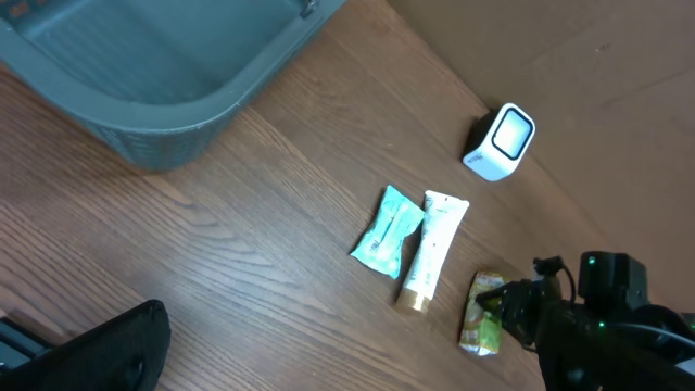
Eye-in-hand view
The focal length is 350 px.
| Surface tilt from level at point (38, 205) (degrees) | 0 degrees |
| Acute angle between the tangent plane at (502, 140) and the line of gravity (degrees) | 72 degrees |
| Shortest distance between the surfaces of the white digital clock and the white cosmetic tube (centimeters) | 8.9 centimetres |
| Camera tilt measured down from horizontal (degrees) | 62 degrees |
